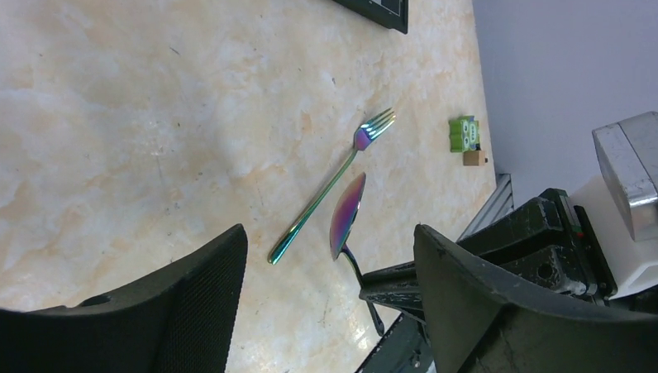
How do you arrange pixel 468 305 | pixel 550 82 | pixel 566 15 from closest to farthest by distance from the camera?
pixel 468 305 → pixel 566 15 → pixel 550 82

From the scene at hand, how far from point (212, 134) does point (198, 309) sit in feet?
0.627

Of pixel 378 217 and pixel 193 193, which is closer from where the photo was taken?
pixel 193 193

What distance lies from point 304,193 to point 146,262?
14.5 centimetres

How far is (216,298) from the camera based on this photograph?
0.353 feet

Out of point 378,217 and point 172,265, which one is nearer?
point 172,265

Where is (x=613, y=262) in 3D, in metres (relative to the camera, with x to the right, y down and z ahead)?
(0.135, 0.036, 0.167)

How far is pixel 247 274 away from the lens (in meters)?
0.290

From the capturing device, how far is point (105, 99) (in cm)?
21.2

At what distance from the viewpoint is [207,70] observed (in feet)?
0.846

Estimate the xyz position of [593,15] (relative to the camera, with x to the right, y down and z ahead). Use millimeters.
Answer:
(401, -259, 534)

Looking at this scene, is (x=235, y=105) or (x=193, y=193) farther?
(x=235, y=105)

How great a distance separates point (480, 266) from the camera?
0.098m

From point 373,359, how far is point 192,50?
1.230 feet

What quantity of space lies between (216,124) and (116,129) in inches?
2.66

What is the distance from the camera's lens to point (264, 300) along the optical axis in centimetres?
30.4

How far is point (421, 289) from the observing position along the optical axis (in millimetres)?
137

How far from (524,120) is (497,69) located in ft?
0.356

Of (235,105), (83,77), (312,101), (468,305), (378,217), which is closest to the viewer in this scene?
(468,305)

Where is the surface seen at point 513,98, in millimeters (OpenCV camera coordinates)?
(342, -164, 657)

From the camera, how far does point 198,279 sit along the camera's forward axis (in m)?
0.094

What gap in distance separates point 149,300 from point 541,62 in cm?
70.5

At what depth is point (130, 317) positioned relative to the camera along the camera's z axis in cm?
6.3
